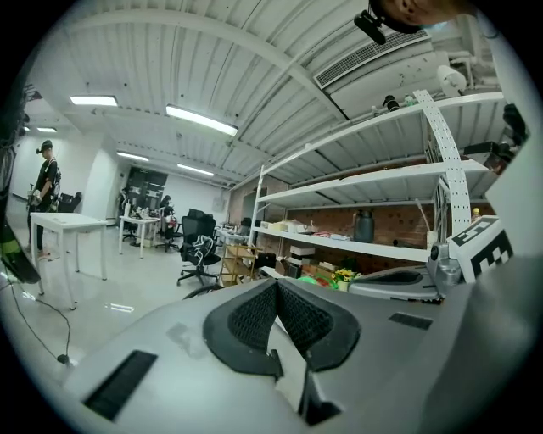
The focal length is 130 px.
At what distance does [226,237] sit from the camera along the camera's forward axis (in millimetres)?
2741

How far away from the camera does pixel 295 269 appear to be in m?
1.102

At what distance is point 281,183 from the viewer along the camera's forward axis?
2.635m

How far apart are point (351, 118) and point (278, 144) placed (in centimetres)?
168.1

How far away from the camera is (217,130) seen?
2333mm

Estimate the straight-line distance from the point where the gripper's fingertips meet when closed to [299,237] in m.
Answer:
0.932

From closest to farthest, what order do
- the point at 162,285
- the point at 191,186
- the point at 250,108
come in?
the point at 162,285, the point at 250,108, the point at 191,186

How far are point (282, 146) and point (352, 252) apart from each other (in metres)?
2.533

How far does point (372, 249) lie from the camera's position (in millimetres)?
554

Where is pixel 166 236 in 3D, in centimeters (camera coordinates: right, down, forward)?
(-283.6, 54.0, 277.0)

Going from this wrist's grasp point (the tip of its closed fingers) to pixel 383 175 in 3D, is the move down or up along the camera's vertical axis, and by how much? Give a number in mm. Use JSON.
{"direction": "up", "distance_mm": 273}

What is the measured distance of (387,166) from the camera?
100.1 cm

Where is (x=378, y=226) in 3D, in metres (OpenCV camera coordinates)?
(1.010, 0.100, 1.043)

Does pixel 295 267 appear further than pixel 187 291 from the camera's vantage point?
No

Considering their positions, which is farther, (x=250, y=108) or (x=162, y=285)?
(x=250, y=108)

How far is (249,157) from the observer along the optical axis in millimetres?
3339

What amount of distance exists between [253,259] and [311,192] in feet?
3.308

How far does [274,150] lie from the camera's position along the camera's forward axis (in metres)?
2.905

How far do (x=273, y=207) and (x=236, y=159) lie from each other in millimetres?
2116

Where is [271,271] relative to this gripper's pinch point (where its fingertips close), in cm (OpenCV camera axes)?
(-4.5, 52.1, 115.9)

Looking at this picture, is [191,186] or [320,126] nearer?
[320,126]

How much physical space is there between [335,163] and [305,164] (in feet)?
1.114

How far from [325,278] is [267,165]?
2896 millimetres

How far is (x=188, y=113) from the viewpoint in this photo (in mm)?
1353

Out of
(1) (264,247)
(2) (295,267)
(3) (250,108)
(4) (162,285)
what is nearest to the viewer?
(2) (295,267)

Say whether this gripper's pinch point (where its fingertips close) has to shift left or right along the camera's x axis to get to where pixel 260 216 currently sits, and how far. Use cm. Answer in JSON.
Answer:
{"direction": "left", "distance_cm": 22.8}

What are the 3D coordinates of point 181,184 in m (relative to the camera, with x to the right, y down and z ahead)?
(-3.838, -1.324, 4.510)
